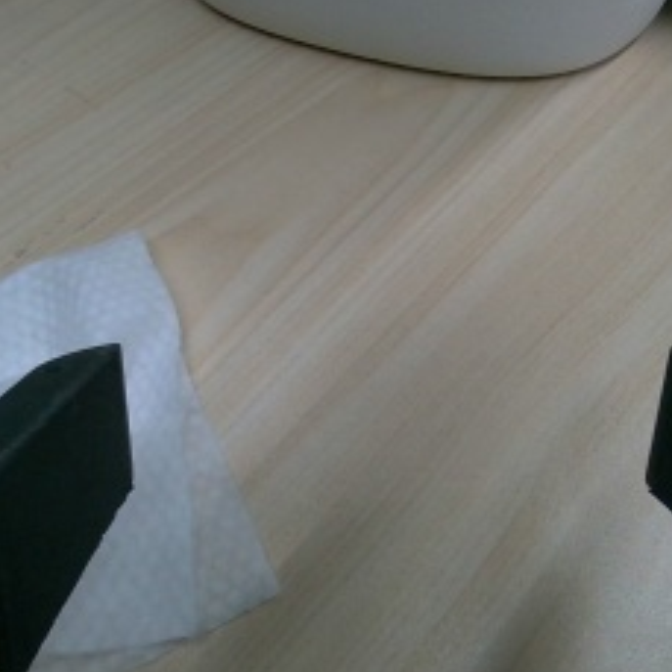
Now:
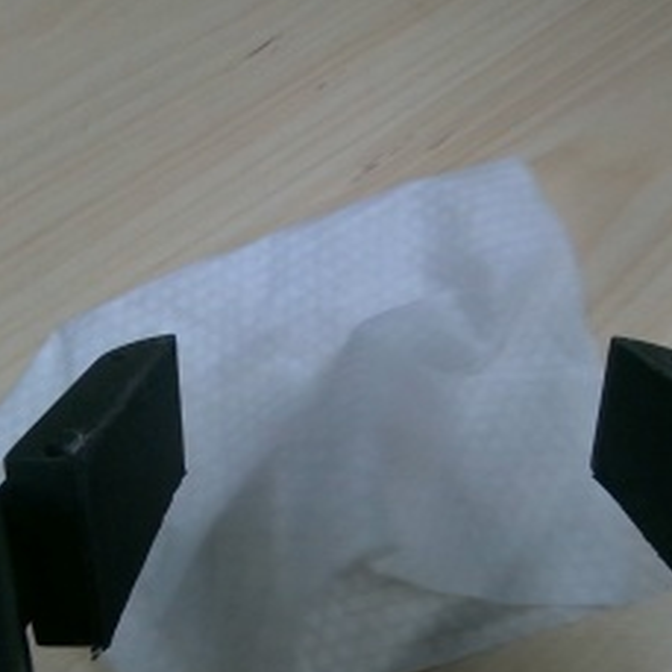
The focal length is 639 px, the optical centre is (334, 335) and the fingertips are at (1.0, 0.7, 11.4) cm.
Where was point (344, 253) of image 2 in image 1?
out of view
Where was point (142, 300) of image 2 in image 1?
out of view
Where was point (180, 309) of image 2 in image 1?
out of view
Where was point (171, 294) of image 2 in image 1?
out of view
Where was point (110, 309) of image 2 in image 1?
out of view
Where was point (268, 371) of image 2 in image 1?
out of view
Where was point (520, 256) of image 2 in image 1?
[123, 321]
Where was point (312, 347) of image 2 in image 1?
out of view
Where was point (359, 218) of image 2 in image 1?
out of view
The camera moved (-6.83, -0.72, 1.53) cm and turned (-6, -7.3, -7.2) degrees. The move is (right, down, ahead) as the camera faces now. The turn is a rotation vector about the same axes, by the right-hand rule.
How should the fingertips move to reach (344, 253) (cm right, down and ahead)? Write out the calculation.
In image 1: out of view, so can't triangulate
Depth: about 14.2 cm
Right of the camera = (x - centre x) * depth / focal length = (344 - 334) * 14.2 / 639 = 0.2 cm
Down from the camera = (y - centre y) * depth / focal length = (253 - 335) * 14.2 / 639 = -1.8 cm
From the fingertips = (right, down, depth) - fingertips = (0.2, -1.8, 14.2) - (1.0, 0.7, 11.4) = (-0.8, -2.5, 2.8) cm
Is that point where the fingertips would close? no
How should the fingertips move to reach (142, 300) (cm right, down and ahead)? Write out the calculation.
In image 1: out of view, so can't triangulate
Depth: about 14.1 cm
Right of the camera = (x - centre x) * depth / focal length = (142 - 334) * 14.1 / 639 = -4.2 cm
Down from the camera = (y - centre y) * depth / focal length = (300 - 335) * 14.1 / 639 = -0.8 cm
From the fingertips = (right, down, depth) - fingertips = (-4.2, -0.8, 14.1) - (1.0, 0.7, 11.4) = (-5.2, -1.5, 2.7) cm
Is that point where the fingertips would close? no
